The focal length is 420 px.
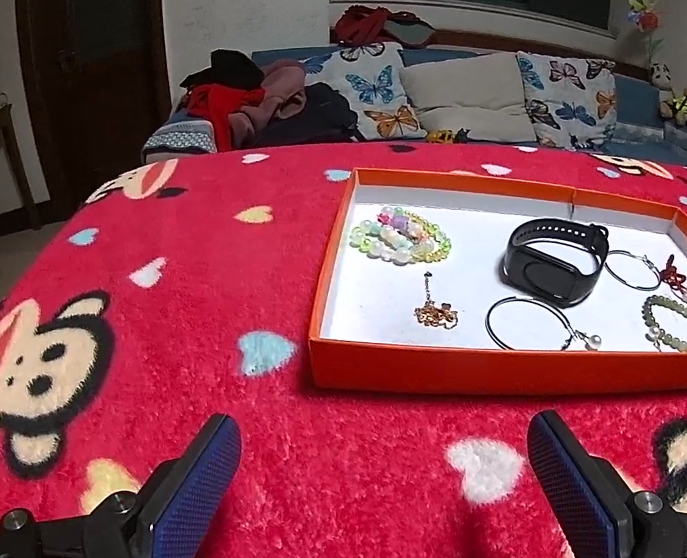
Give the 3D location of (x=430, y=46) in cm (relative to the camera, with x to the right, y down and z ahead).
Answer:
(40.1, -115.5, 178.8)

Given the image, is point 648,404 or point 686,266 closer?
point 648,404

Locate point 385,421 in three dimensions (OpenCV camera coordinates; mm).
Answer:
(17, 60, 168)

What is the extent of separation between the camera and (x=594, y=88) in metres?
1.61

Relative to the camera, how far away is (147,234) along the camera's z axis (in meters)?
0.32

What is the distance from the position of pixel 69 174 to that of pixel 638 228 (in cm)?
256.0

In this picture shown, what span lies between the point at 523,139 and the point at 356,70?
77.5 centimetres

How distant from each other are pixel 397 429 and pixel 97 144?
2398mm

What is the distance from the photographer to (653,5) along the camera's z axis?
149.9 cm

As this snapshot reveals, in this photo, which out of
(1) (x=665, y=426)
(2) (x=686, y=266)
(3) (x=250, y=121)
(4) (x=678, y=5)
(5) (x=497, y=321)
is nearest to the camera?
(1) (x=665, y=426)

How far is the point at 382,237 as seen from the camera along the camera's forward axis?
28.0 centimetres

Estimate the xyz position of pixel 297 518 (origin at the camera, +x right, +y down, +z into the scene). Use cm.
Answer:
(-1.9, 8.6, 13.3)

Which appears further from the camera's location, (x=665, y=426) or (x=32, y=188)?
(x=32, y=188)

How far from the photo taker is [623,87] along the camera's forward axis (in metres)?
1.69

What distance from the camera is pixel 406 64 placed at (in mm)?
1627

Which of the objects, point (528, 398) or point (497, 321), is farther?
point (497, 321)

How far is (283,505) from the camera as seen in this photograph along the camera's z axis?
0.14 m

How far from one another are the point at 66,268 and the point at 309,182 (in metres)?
0.23

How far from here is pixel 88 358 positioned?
0.20 metres

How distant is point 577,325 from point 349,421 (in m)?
0.14

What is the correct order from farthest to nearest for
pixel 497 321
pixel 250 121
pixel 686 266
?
pixel 250 121
pixel 686 266
pixel 497 321

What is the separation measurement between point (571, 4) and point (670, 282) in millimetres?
3060

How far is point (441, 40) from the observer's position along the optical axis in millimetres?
1854
